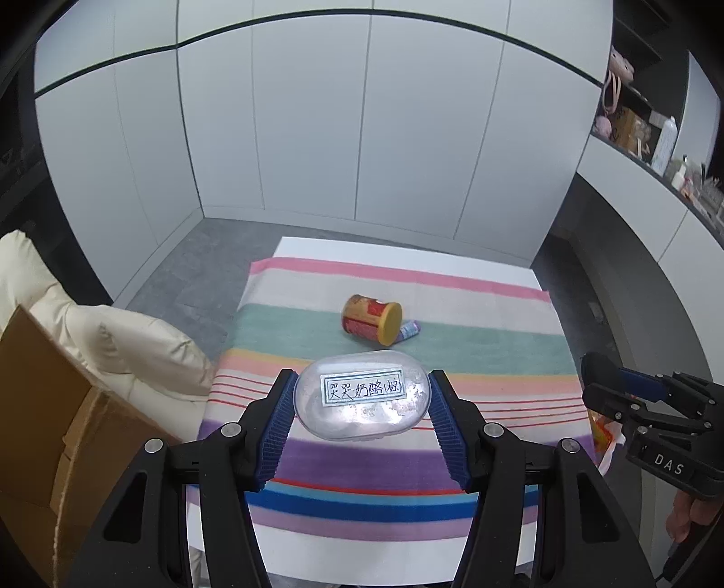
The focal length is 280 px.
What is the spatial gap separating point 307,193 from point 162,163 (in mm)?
745

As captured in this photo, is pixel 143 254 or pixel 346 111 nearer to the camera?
pixel 346 111

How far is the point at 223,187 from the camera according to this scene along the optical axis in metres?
1.22

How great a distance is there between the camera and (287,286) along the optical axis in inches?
17.38

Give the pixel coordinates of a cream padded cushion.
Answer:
(113, 344)

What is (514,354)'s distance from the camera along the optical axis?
1.253 ft

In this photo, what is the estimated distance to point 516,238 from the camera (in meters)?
1.12

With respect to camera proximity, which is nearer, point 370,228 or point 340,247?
point 340,247

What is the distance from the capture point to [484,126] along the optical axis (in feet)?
2.60

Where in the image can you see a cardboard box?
(41, 407)

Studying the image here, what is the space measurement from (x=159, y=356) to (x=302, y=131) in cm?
102.6

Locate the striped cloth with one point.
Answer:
(407, 498)

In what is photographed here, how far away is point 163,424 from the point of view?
30.8 cm

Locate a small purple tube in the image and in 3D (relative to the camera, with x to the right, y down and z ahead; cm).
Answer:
[410,330], at (7.1, 3.4, 38.1)

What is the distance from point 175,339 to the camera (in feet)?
0.98

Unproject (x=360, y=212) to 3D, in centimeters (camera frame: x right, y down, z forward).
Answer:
(0.5, -42.8, 121.7)

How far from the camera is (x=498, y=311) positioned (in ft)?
1.44

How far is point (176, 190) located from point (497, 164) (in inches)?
58.32

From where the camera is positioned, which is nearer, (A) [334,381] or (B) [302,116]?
(A) [334,381]

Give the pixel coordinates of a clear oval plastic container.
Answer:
(361, 396)

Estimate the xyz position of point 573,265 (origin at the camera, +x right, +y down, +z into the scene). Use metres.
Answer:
(1.349, -0.257, 1.347)

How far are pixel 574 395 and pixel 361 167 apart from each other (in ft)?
3.50
